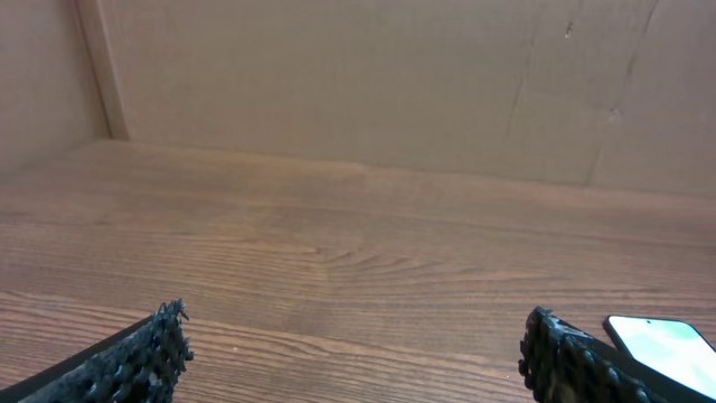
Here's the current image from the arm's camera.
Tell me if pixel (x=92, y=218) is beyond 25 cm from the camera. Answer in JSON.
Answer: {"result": true}
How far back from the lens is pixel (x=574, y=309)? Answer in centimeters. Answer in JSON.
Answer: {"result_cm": 34}
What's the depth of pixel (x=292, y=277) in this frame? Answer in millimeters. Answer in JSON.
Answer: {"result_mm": 368}
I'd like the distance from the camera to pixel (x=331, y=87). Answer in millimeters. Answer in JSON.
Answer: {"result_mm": 583}
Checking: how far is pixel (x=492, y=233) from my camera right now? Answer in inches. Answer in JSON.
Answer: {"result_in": 18}
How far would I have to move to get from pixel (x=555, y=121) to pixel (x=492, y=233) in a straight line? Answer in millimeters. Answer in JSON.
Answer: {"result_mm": 238}
